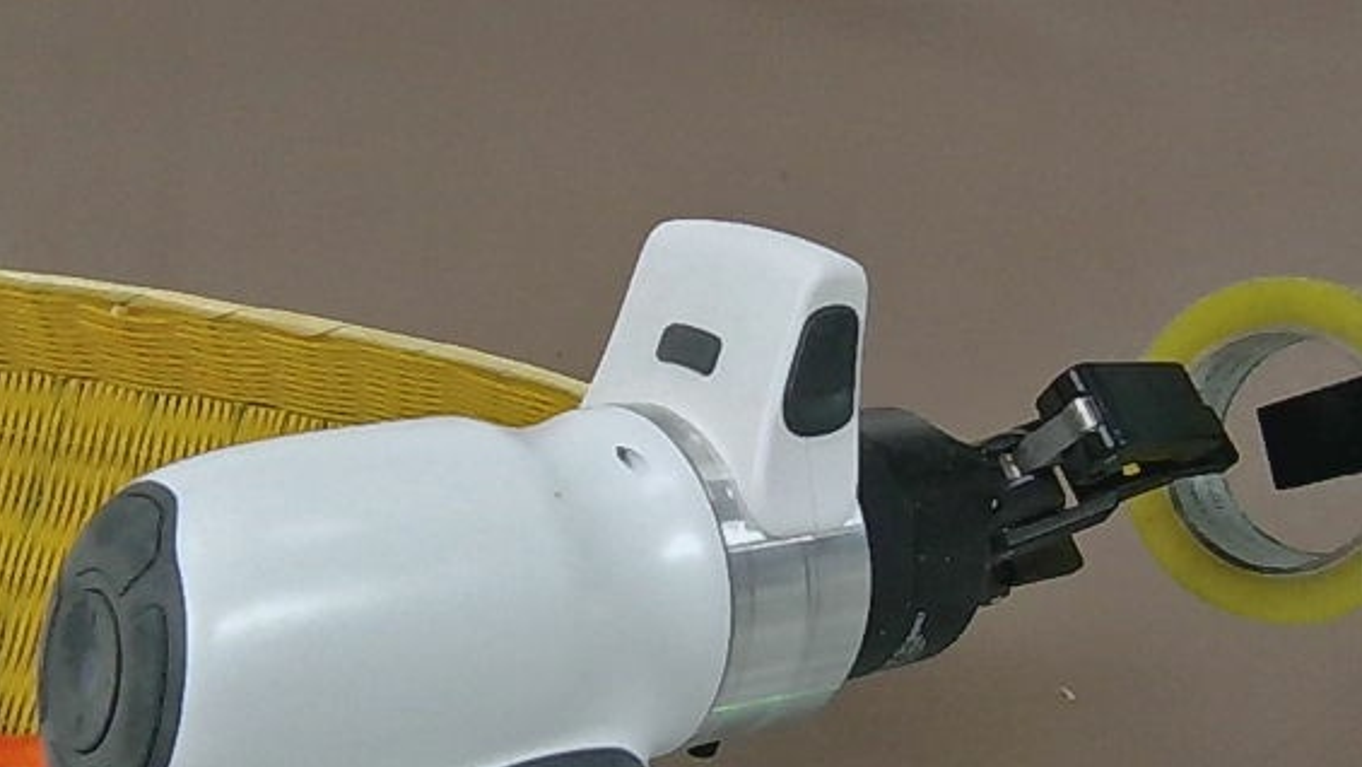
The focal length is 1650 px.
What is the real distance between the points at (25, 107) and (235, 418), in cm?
21.1
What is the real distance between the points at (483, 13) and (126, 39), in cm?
19.5
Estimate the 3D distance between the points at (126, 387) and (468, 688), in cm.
59.6
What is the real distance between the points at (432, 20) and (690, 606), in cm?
63.2
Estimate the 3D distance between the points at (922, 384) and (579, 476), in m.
0.53
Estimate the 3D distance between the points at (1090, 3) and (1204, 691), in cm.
38.3
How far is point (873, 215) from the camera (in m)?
0.90
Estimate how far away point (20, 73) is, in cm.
90.2
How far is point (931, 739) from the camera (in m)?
0.86
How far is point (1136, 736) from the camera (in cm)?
86.2
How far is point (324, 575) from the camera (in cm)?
32.6
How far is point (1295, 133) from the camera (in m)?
0.92
